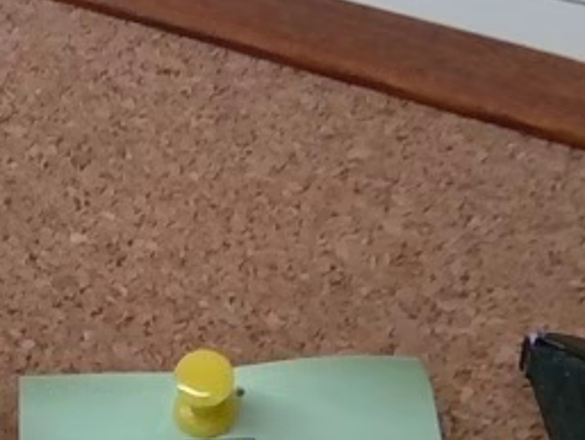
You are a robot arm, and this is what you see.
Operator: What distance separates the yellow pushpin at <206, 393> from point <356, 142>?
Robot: Close to 5.8 centimeters.
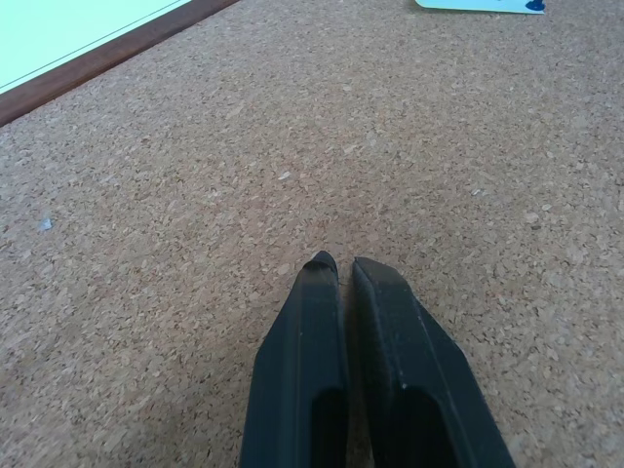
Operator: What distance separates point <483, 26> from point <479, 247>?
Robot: Close to 12.7 centimeters.
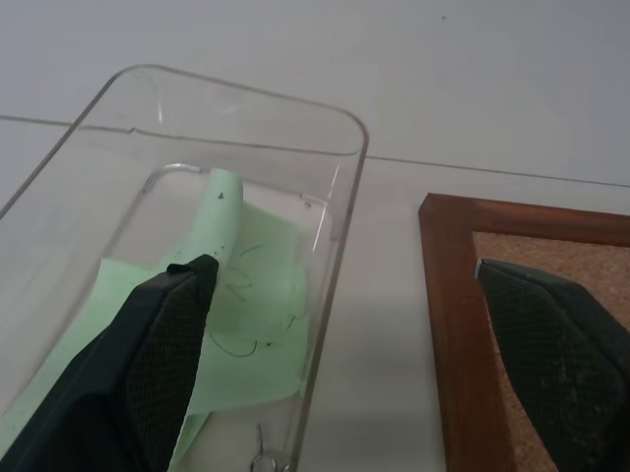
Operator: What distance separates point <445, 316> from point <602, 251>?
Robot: Close to 9.3 centimeters.
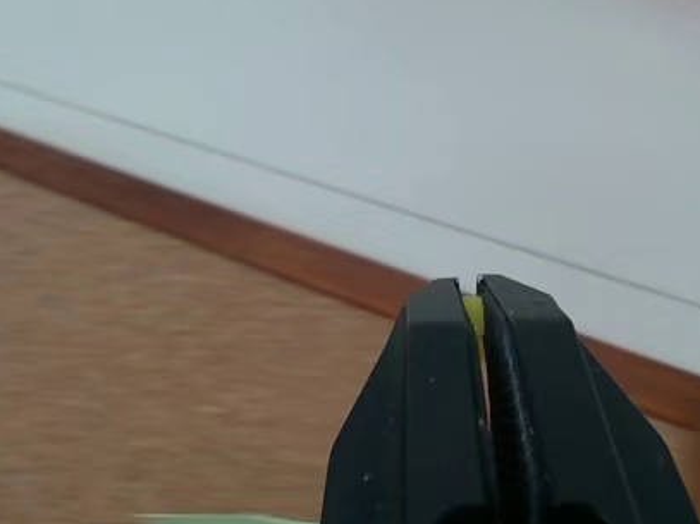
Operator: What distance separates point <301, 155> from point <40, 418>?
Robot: Close to 13.9 centimeters.
